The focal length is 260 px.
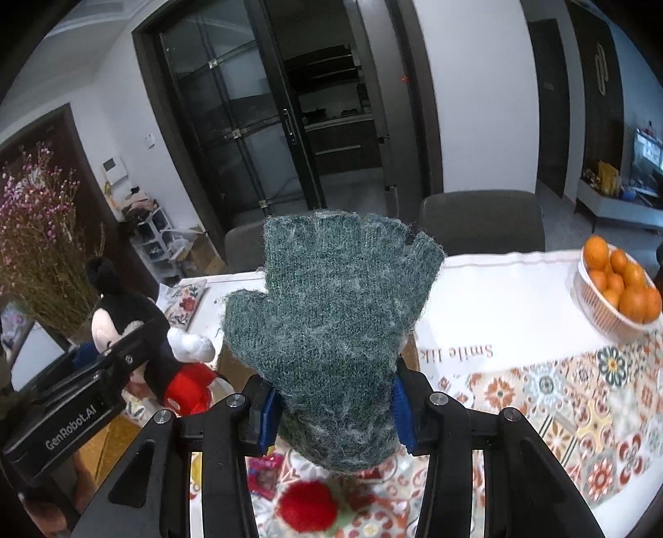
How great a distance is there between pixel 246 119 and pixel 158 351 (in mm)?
1532

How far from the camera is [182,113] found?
114.9 centimetres

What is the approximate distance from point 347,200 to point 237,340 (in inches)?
108.09

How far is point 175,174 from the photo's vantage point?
1358 millimetres

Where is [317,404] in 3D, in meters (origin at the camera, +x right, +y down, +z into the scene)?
(-0.007, 0.045, 0.088)

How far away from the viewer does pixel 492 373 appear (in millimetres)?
337

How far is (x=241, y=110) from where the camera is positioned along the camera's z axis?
115.6 cm

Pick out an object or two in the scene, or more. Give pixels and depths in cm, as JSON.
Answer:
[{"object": "green glove", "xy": [332, 327], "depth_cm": 9.1}]

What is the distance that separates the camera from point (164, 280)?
1.806m

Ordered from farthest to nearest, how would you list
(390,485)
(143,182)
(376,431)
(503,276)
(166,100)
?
(143,182), (166,100), (503,276), (390,485), (376,431)

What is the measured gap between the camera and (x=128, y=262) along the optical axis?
1.490 meters

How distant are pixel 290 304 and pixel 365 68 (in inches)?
60.63

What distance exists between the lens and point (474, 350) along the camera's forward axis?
1.242 feet

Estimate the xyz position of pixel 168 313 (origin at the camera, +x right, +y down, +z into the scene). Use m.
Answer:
(-0.431, 0.072, 0.556)

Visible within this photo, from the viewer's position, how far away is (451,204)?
56.0 centimetres

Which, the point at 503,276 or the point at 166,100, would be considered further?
the point at 166,100

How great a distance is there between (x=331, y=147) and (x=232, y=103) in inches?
79.36

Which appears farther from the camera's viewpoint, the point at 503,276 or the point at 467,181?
the point at 467,181
